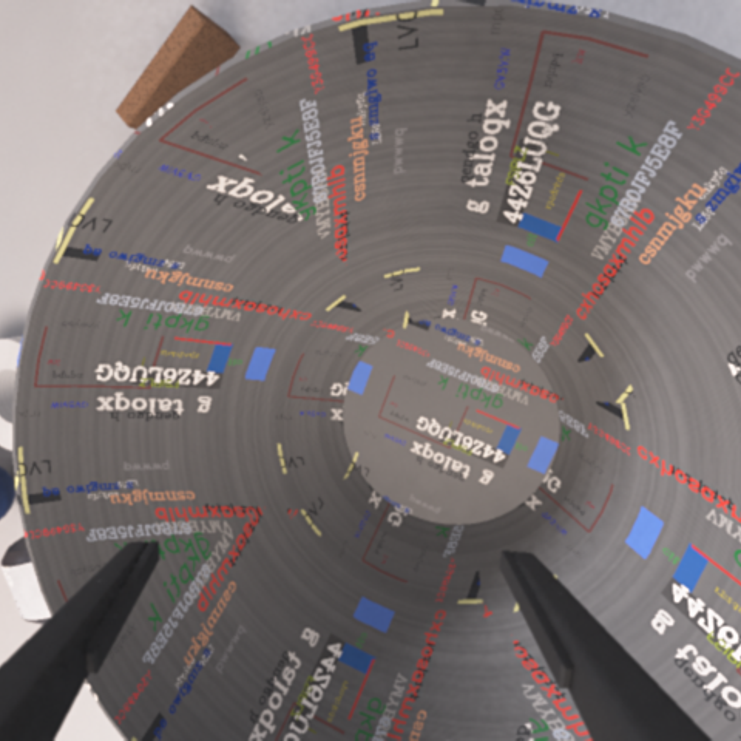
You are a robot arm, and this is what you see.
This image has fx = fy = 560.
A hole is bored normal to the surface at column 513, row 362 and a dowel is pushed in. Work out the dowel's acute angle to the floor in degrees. 90
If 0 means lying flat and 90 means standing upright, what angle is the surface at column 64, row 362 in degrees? 65
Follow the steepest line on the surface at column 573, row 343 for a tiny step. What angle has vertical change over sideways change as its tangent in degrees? 53
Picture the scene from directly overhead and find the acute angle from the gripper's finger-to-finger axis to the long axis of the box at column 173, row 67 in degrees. 43
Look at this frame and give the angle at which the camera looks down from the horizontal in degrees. 72
